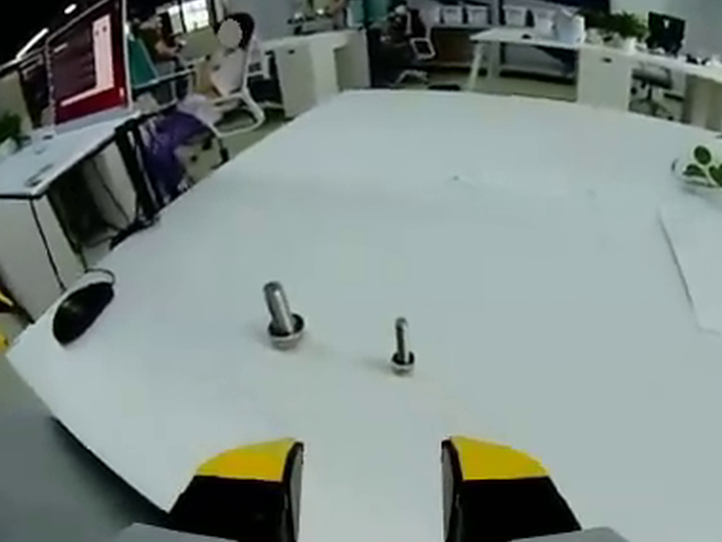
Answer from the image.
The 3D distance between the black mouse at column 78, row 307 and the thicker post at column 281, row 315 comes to 316mm.
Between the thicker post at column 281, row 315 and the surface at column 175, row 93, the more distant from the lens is the surface at column 175, row 93.
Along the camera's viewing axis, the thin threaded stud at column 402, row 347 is 322mm out.
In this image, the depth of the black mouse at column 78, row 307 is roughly 440mm.
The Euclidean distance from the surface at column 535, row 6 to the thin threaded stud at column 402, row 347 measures 5426mm.
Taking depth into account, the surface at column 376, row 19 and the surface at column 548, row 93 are 2004mm apart.
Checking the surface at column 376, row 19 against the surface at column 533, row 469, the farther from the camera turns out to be the surface at column 376, row 19.
